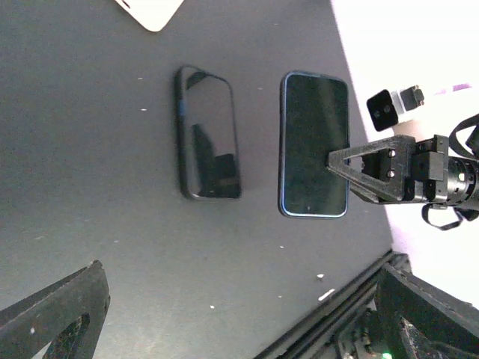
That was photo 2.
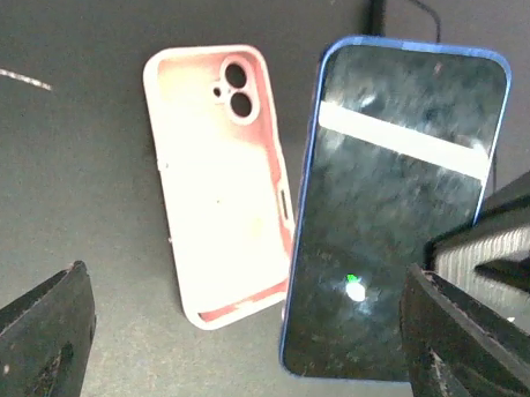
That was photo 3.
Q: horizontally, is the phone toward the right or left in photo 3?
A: right
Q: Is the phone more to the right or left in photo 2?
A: right
